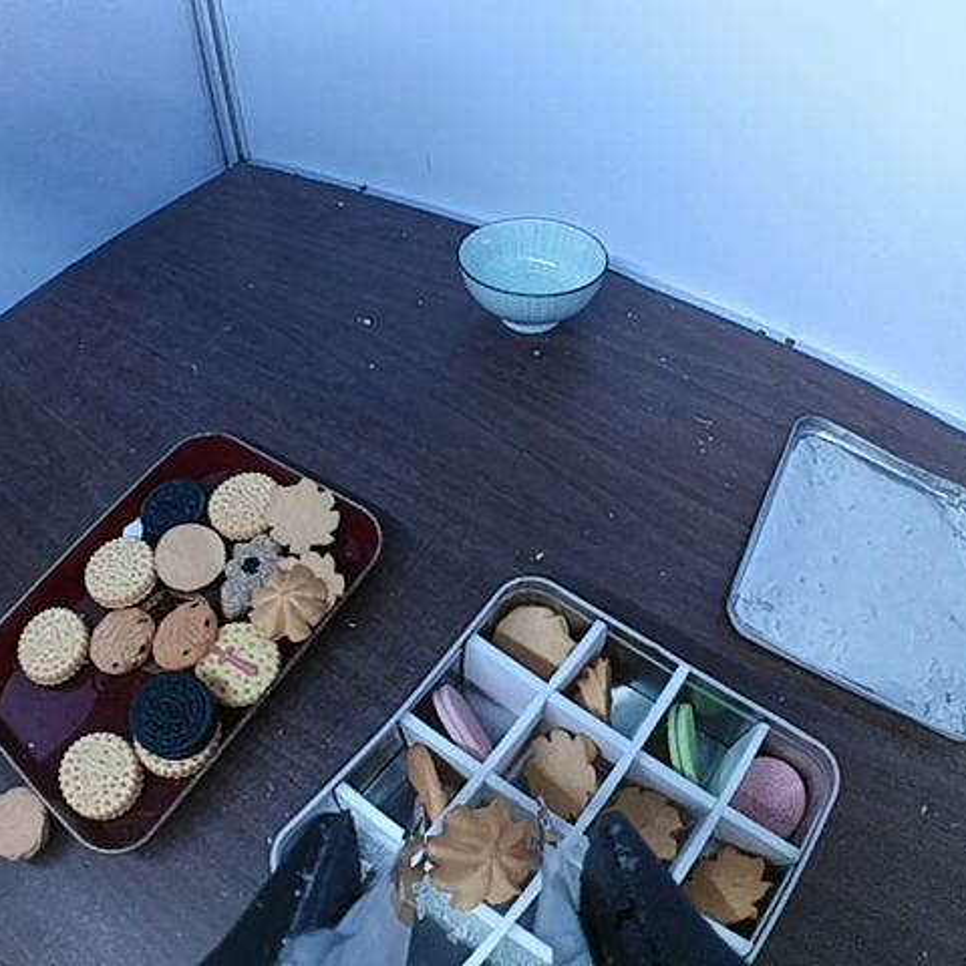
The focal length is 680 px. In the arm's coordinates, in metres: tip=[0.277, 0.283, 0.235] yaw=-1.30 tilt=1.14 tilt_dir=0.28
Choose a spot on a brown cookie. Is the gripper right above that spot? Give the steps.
Brown cookie: at (123, 634)
Where the gripper would land: (480, 924)
Gap right in the image ~ -0.197 m
Gap up in the image ~ 0.145 m
Image right, in the arm's axes = (cos(yaw), sin(yaw)) = (cos(-1.30), sin(-1.30)) = (0.267, -0.964)
Image up, in the arm's axes = (-sin(yaw), cos(yaw)) = (0.964, 0.267)
Move = gap right * image right + gap up * image up = -0.197 * (0.267, -0.964) + 0.145 * (0.964, 0.267) = (0.087, 0.229) m
Goal = tip + move = (0.277, 0.283) + (0.087, 0.229) = (0.364, 0.512) m
Length of the move = sqrt(0.087**2 + 0.229**2) = 0.245 m
Lined up (within 0.02 m)? 0.245 >= 0.02, so no
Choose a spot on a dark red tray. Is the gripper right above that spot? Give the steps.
Dark red tray: at (31, 723)
Where the gripper would land: (480, 924)
Gap right in the image ~ -0.252 m
Gap up in the image ~ 0.088 m
Image right, in the arm's axes = (cos(yaw), sin(yaw)) = (cos(-1.30), sin(-1.30)) = (0.267, -0.964)
Image up, in the arm's axes = (-sin(yaw), cos(yaw)) = (0.964, 0.267)
Move = gap right * image right + gap up * image up = -0.252 * (0.267, -0.964) + 0.088 * (0.964, 0.267) = (0.018, 0.266) m
Goal = tip + move = (0.277, 0.283) + (0.018, 0.266) = (0.295, 0.549) m
Length of the move = sqrt(0.018**2 + 0.266**2) = 0.267 m
Lined up (within 0.02 m)? 0.267 >= 0.02, so no
